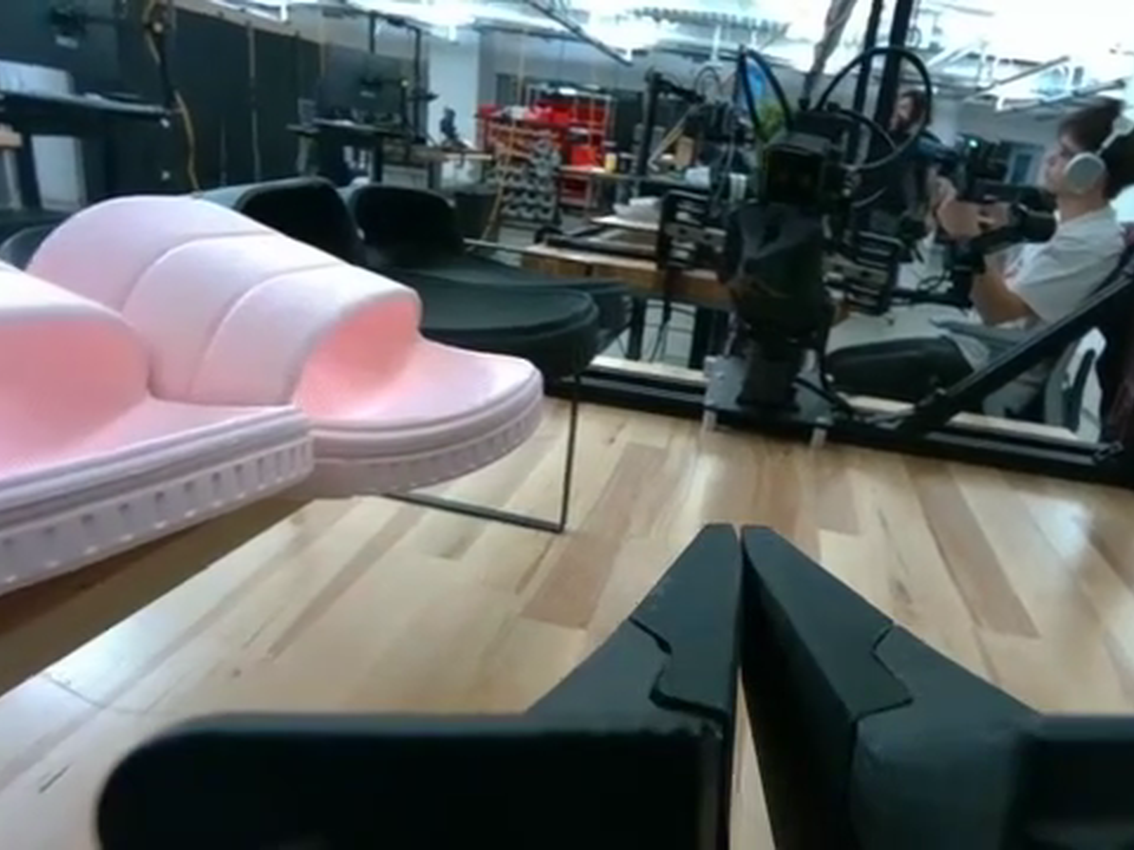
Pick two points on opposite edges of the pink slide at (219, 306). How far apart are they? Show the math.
Real size ≈ 12.0 cm
Opposite edges: (75, 217), (478, 467)
Size in pixels = sqrt((478 - 75)^2 + (467 - 217)^2) = 474 px
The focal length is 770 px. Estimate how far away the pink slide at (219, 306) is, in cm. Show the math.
Depth = focal length * real size / size in pixels = 770 * 12.0 / 474 = 19.5 cm
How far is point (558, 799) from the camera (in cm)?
3.5
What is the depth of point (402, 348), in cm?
25.2
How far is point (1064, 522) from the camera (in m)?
0.647
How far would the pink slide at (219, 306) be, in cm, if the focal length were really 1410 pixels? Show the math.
Depth = focal length * real size / size in pixels = 1410 * 12.0 / 474 = 35.7 cm
